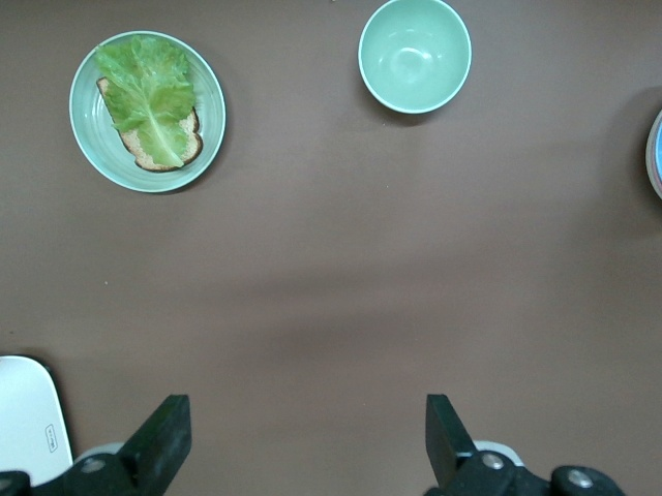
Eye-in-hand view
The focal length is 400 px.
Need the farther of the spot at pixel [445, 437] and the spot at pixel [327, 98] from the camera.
spot at pixel [327, 98]
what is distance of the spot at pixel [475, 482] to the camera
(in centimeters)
9.6
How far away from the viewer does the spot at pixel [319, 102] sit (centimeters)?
53.2
